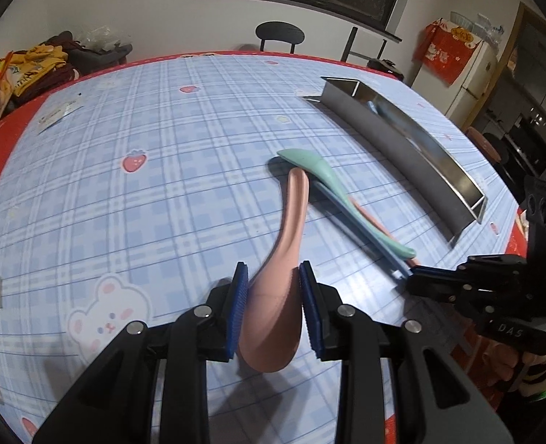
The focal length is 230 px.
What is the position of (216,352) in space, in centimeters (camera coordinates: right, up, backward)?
(-1.8, -4.2, -6.2)

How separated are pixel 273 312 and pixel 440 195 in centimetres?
22.7

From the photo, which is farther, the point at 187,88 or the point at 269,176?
the point at 187,88

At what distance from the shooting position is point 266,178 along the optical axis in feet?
0.63

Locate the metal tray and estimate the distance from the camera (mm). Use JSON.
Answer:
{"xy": [401, 137], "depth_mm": 219}

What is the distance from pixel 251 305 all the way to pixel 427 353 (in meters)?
0.09

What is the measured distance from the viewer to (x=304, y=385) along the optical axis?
107 millimetres

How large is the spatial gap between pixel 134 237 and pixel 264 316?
4.12 inches

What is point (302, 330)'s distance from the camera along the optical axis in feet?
0.41

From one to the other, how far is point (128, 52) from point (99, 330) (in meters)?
1.06

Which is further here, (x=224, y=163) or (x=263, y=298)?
(x=224, y=163)

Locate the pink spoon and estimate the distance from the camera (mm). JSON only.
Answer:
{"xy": [284, 272], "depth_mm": 122}

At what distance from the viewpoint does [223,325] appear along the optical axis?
0.07 meters

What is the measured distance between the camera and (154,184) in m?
0.17

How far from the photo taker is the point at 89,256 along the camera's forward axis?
0.393ft

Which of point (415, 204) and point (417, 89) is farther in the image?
point (417, 89)

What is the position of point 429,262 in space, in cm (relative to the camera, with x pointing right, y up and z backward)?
(15.0, -4.0, -17.5)

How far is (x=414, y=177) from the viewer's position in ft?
0.75

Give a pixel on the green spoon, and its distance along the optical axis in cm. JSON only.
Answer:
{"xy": [331, 185], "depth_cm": 18.0}

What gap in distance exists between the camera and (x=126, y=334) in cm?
6.1
